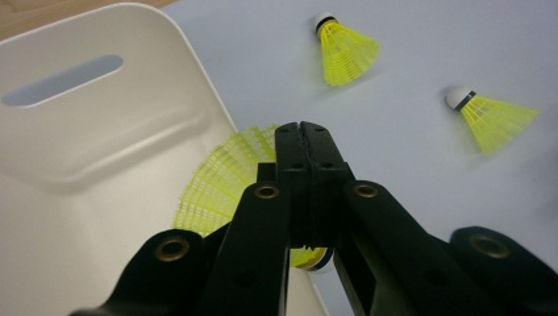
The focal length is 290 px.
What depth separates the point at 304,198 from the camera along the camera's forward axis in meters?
0.09

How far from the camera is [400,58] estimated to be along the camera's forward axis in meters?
0.35

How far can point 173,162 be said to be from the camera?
0.30 meters

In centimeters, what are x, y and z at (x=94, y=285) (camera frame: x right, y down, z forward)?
(-17.9, 12.3, 27.4)

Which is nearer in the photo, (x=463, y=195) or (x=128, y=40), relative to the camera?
(x=128, y=40)

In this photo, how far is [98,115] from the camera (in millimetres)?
257

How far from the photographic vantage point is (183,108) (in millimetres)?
302

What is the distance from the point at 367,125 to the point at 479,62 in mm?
177

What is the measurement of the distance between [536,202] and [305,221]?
0.39 meters

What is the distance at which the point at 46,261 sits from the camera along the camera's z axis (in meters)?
0.27

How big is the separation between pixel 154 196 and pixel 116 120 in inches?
3.30

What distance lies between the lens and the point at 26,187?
0.877 ft

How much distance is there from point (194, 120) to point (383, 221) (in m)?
0.27

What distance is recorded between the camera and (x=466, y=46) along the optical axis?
36.3 cm

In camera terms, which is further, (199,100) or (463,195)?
(463,195)

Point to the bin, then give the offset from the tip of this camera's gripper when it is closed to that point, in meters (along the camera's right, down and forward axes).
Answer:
(98,152), offset (-0.189, -0.002, 0.181)

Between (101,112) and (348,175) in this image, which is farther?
(101,112)

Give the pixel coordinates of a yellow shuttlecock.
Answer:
(221,181)

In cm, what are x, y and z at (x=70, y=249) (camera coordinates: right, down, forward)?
(-20.3, 8.9, 27.6)
